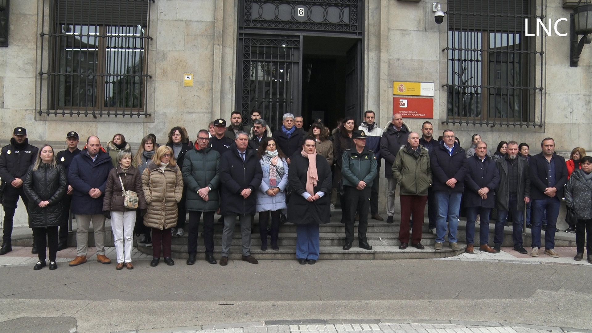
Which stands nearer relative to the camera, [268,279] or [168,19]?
[268,279]

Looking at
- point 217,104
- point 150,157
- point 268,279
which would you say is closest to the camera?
point 268,279

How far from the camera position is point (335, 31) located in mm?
10188

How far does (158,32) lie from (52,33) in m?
2.17

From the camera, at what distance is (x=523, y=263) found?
23.5 ft

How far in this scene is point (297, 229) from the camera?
698 centimetres

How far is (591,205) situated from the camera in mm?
7230

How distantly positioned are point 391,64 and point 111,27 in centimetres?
596

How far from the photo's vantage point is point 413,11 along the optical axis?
996 centimetres

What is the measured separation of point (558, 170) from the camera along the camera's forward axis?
770 cm

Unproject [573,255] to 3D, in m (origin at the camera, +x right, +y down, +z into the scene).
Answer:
(4.74, 1.52, 7.85)

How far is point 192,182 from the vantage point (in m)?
6.78

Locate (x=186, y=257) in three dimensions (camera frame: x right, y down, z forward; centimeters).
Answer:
(-170, 141, 716)

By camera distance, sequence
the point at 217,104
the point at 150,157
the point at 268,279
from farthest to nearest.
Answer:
the point at 217,104 → the point at 150,157 → the point at 268,279

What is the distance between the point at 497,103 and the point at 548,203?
3.39 meters

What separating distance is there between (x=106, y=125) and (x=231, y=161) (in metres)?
3.99

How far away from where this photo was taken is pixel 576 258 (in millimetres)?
7500

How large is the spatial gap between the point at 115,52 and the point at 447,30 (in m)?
7.09

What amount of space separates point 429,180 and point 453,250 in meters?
1.24

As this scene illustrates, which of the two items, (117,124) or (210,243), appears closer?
(210,243)

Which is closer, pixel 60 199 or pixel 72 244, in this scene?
pixel 60 199

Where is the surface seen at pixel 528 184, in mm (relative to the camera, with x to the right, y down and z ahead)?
(3967, 303, 7855)

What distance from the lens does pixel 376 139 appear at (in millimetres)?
8508
